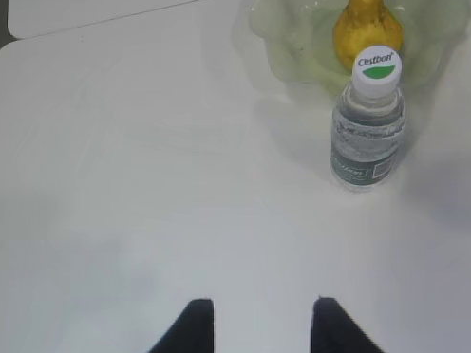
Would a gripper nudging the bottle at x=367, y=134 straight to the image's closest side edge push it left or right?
Right
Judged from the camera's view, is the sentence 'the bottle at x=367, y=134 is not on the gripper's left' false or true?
True
